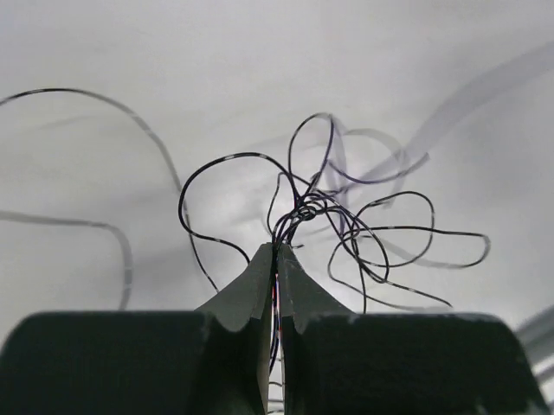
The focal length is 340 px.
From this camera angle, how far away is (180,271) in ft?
0.763

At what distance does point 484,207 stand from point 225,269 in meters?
0.223

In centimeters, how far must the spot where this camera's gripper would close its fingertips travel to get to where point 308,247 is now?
10.6

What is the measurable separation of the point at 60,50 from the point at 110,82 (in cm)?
3.5

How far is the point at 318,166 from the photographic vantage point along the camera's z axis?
0.826 feet

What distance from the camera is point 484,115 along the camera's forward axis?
0.282 m

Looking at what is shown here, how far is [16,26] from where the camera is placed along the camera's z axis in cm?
21.4

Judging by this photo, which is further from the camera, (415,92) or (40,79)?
(415,92)

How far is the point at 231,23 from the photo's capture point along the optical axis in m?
0.240

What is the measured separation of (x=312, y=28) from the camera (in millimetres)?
251

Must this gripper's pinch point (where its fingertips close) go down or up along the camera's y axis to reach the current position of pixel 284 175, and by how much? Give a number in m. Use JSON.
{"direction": "up", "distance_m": 0.048}

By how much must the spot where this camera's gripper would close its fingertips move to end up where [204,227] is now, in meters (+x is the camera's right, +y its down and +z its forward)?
(-0.043, -0.010, 0.086)

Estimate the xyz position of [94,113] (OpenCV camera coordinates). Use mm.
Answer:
(-113, -68, 222)

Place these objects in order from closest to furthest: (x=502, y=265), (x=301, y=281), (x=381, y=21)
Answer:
(x=301, y=281)
(x=381, y=21)
(x=502, y=265)

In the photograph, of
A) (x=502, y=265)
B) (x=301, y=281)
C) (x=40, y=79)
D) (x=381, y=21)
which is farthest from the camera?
(x=502, y=265)

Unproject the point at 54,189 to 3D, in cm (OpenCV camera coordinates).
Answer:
(-13.6, -1.8, 21.7)

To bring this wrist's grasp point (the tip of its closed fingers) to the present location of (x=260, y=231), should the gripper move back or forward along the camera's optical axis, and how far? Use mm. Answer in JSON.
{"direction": "forward", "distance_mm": 94}

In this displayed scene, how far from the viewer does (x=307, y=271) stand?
9.86 inches

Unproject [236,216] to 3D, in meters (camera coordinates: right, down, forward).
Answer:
(-0.023, -0.001, 0.240)

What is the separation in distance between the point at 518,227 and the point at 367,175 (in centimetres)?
15.1

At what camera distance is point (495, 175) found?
0.284m

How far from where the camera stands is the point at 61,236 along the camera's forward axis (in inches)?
8.59

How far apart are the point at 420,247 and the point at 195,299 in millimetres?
178

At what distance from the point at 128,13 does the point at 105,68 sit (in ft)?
0.136

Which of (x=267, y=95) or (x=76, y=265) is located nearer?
(x=76, y=265)

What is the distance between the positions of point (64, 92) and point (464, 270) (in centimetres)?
32.5

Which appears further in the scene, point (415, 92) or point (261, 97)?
point (415, 92)
